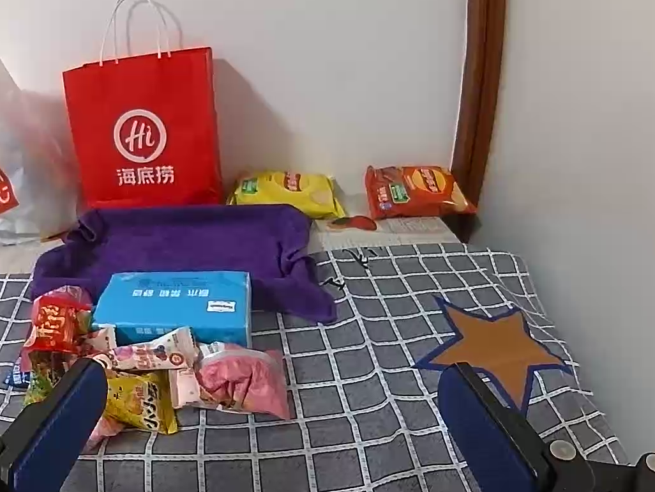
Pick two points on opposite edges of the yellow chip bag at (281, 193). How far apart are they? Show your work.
True size ≈ 16.5 cm
Edges: (235, 189), (336, 198)
Apparent size = √((336 - 235)² + (198 - 189)²) = 101 px
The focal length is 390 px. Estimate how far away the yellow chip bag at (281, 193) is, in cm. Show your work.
Distance = focal length × true size / apparent size = 390 × 16.5 / 101 = 63.7 cm
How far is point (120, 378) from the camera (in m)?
0.299
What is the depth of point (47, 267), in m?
0.454
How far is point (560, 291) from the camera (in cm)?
46.1
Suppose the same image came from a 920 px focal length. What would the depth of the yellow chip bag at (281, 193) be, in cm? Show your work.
Distance = focal length × true size / apparent size = 920 × 16.5 / 101 = 150.3 cm
